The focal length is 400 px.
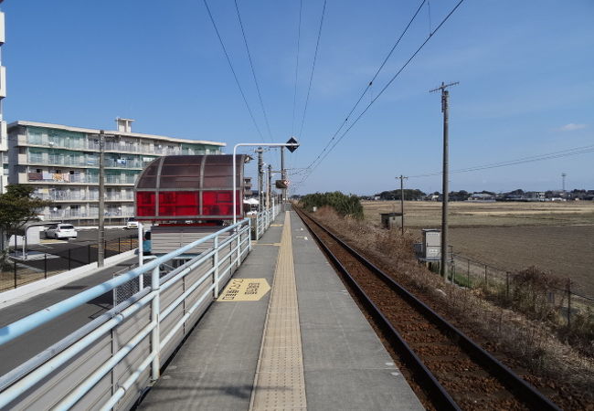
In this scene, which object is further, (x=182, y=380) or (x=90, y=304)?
(x=90, y=304)

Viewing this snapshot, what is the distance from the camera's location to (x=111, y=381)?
125 inches

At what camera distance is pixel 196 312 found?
20.9 feet

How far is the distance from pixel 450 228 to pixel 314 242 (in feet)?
122

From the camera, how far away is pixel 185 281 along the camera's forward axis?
5.43 m

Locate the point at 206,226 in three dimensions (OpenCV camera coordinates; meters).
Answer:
(-3.20, 0.76, 14.16)

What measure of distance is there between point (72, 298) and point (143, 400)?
2.00 metres

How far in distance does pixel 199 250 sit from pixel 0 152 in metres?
23.9

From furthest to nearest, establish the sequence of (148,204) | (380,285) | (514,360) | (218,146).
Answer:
(218,146), (148,204), (380,285), (514,360)

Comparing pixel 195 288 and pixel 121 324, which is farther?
pixel 195 288

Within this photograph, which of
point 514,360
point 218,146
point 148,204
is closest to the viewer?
point 514,360

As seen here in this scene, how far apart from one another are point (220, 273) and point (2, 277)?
57.5ft

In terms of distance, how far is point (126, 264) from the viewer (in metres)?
25.1

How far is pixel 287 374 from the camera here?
4.55m

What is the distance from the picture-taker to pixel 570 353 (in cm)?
676

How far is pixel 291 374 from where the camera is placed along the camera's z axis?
4520 millimetres

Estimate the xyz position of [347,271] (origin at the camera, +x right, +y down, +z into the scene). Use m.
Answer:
(1.56, 2.03, 12.34)

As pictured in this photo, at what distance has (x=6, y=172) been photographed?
41438 millimetres

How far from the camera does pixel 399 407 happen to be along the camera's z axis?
3834mm

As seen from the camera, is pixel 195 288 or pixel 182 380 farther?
pixel 195 288

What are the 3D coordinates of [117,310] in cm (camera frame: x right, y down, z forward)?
(-144, 85, 322)

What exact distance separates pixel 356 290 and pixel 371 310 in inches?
73.1

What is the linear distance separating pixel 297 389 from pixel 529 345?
3.73 metres
